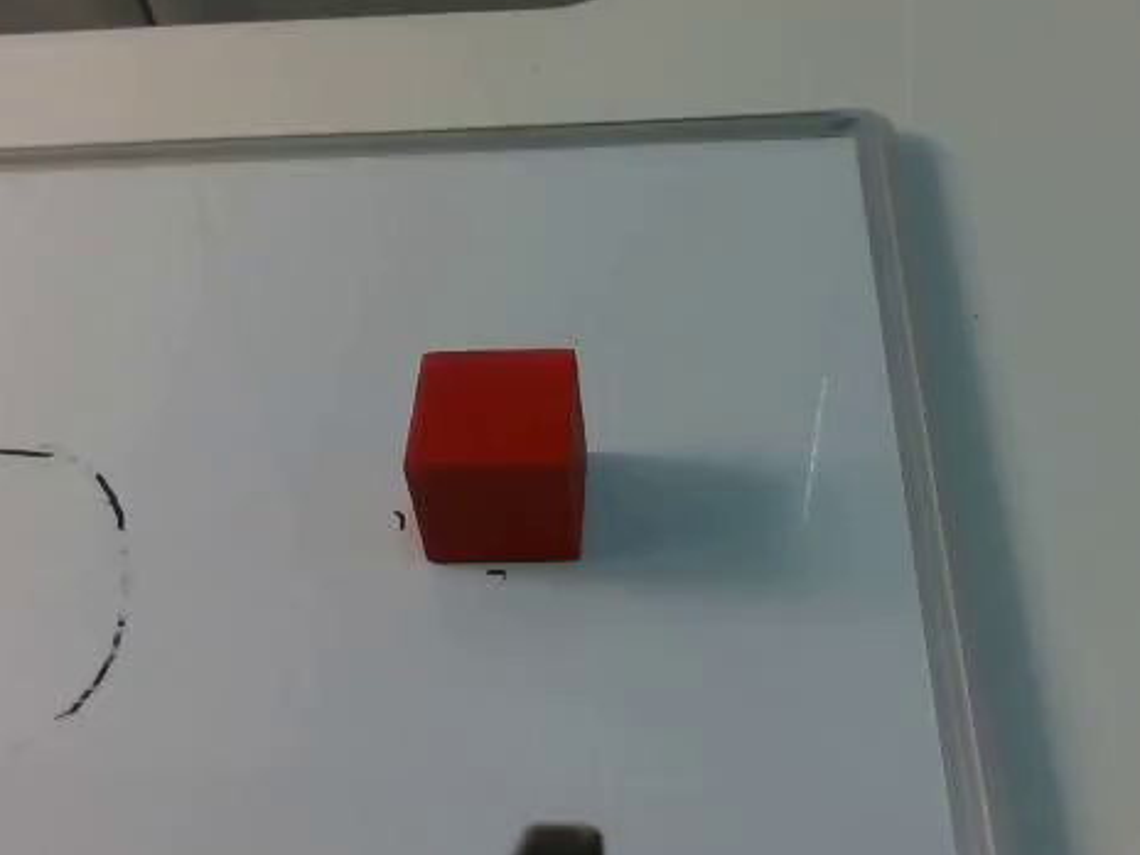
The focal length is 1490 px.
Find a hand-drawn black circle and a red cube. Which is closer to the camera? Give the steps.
Hand-drawn black circle: at (33, 480), depth ≈ 52.2 cm
Red cube: at (497, 441), depth ≈ 44.8 cm
Compare the depths: 44.8 < 52.2
Answer: red cube
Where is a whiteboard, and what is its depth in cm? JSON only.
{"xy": [315, 735], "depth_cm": 44.8}
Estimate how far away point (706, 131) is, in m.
0.636
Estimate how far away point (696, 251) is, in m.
0.585
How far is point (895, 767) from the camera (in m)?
0.431
